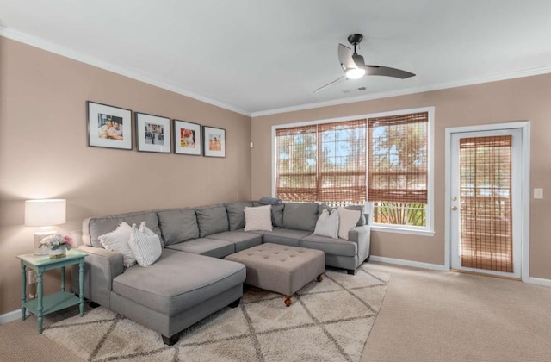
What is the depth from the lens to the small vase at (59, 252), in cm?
258.8
